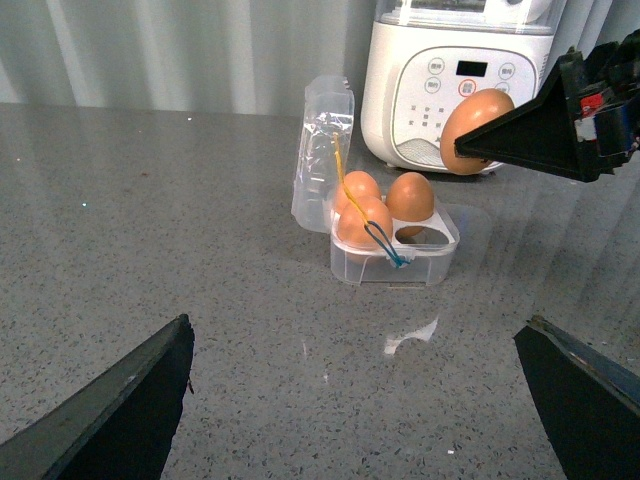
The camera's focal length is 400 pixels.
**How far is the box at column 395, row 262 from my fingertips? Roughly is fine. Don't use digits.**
two hundred one millimetres

